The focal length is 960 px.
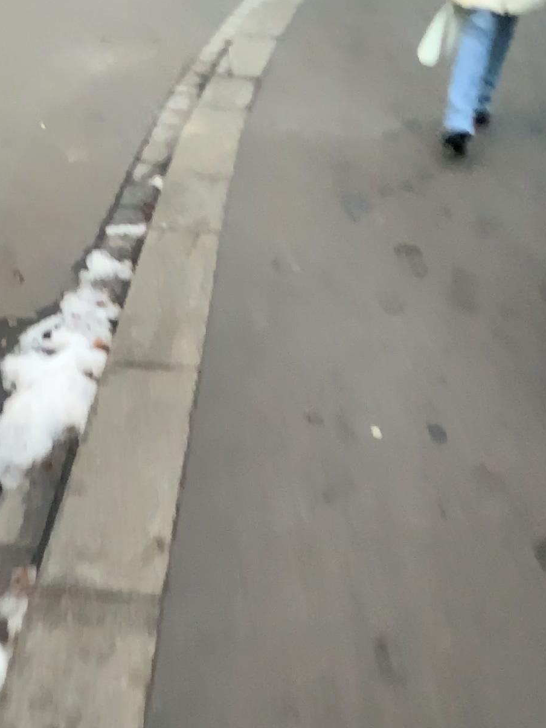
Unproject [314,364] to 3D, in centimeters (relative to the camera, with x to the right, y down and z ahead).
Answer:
(11, 0, 246)

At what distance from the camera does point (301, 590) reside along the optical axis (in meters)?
1.78

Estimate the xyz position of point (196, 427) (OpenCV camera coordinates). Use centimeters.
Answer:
(-18, 15, 220)

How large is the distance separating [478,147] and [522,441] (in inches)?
84.2

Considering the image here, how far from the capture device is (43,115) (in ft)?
13.8

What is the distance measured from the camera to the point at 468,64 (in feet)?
12.5

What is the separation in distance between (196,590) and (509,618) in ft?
1.89

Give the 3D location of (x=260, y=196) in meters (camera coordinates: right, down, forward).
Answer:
(-0.05, -0.59, 3.43)

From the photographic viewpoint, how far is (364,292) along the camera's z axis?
111 inches

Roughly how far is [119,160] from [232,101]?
0.90m

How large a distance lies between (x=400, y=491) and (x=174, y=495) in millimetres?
485

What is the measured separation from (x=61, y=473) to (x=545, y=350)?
1.34m

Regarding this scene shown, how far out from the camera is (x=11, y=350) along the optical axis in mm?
2555

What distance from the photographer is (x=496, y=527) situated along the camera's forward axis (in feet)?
6.50

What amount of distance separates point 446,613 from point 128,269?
163 centimetres

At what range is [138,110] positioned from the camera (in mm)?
4373

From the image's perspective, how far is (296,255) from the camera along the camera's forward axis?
301 centimetres

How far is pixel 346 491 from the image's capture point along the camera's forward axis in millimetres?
2040
